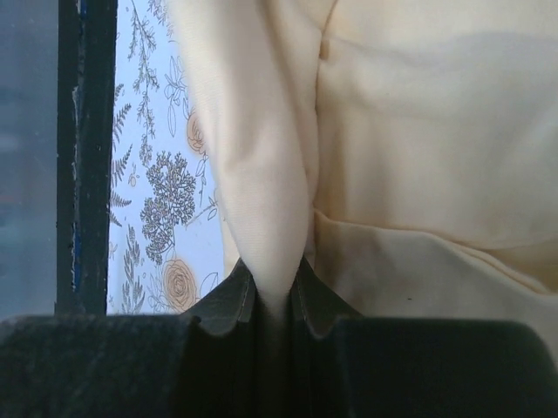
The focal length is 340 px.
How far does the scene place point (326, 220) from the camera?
0.14 m

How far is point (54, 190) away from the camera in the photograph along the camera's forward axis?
0.38 m

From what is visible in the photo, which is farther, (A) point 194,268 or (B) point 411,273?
(A) point 194,268

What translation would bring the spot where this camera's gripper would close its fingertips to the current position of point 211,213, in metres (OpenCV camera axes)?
(-0.038, -0.019, 0.052)

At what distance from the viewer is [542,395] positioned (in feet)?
0.10

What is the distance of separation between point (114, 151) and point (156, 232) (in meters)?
0.09

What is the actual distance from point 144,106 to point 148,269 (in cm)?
11.9

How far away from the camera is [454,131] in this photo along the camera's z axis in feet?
0.35

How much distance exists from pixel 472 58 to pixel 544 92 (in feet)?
0.07

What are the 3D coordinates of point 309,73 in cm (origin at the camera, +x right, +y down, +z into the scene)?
(1.2, -5.5, 13.4)

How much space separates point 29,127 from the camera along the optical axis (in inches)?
16.68

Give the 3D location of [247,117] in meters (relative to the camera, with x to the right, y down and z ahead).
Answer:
(-0.010, -0.030, 0.107)

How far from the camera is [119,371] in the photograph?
0.100 ft

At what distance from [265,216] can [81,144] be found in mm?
291

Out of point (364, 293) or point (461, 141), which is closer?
point (461, 141)

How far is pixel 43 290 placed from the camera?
43.9cm

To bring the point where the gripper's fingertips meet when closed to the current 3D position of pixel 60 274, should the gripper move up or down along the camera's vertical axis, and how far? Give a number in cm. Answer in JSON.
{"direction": "down", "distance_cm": 5.2}

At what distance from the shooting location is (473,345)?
0.03 m

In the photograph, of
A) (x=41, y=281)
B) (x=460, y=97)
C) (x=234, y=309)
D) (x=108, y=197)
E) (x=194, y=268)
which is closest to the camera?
(x=234, y=309)

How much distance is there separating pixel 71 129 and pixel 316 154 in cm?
29.6

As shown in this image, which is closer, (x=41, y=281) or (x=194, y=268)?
(x=194, y=268)

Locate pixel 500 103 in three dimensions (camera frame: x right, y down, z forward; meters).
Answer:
(0.065, -0.032, 0.100)

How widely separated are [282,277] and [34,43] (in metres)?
0.45

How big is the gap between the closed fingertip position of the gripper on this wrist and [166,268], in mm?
121

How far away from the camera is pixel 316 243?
14.6 centimetres

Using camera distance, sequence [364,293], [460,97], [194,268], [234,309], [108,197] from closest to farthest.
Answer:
[234,309], [460,97], [364,293], [194,268], [108,197]

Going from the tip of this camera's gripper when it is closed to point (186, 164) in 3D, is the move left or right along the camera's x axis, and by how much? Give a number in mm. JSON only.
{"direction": "left", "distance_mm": 57}
